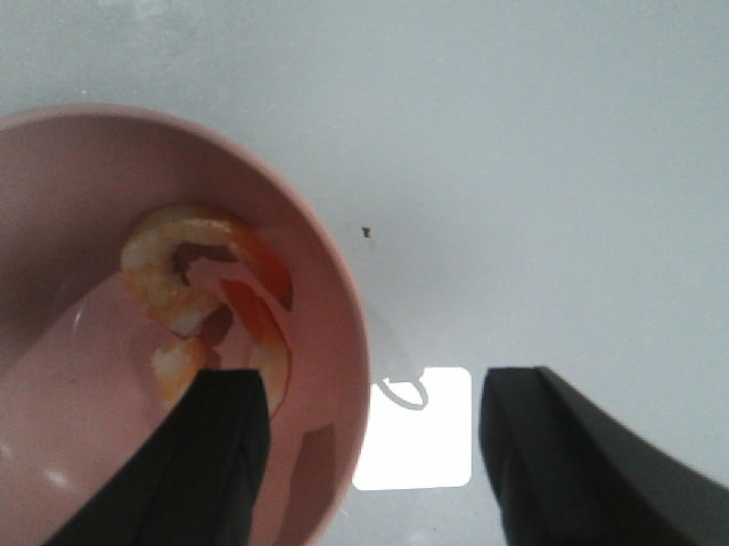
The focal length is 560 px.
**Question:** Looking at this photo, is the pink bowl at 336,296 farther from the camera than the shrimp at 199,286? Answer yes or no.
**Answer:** No.

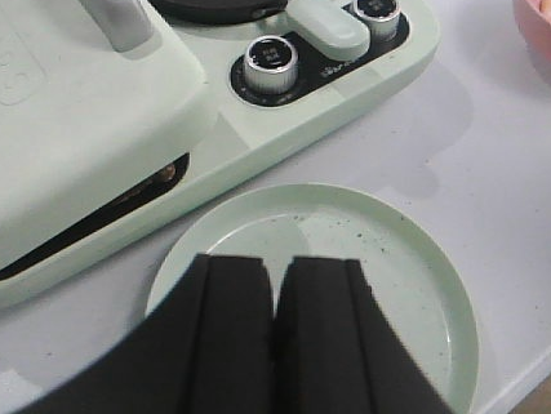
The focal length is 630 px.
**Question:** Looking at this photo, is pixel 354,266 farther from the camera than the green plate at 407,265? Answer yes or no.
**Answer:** No.

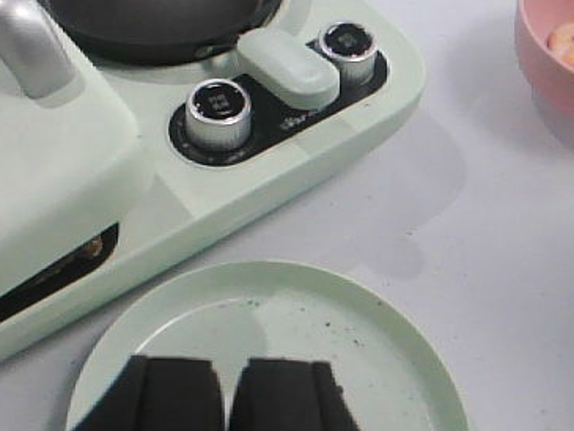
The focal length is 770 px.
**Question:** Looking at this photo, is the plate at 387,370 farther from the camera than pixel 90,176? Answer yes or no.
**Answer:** Yes.

